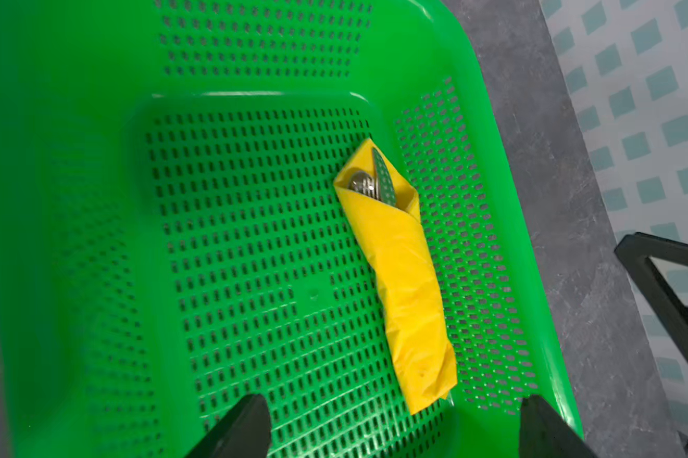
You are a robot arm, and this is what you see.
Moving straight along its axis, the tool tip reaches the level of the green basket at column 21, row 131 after seven centimetres.
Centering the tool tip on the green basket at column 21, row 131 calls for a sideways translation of fourteen centimetres to the left.
